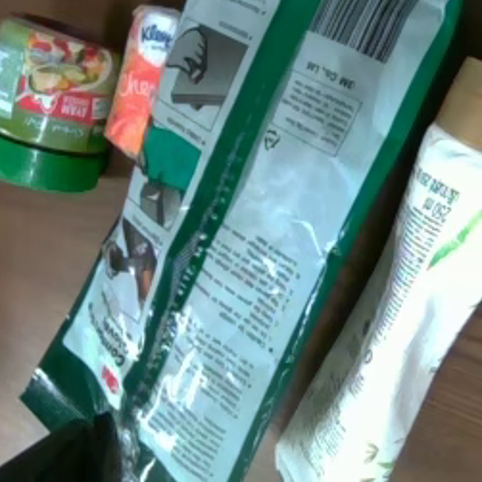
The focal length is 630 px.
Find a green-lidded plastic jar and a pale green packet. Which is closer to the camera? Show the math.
Green-lidded plastic jar: pixel (52, 79), depth ~ 31.7 cm
Pale green packet: pixel (321, 10), depth ~ 23.3 cm
Comparison: 23.3 < 31.7
Closer to the camera: pale green packet
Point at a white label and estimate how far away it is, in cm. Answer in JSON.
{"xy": [471, 206], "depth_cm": 20.3}
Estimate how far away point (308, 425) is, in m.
0.27
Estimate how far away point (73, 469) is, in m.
0.09
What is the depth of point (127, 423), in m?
0.29
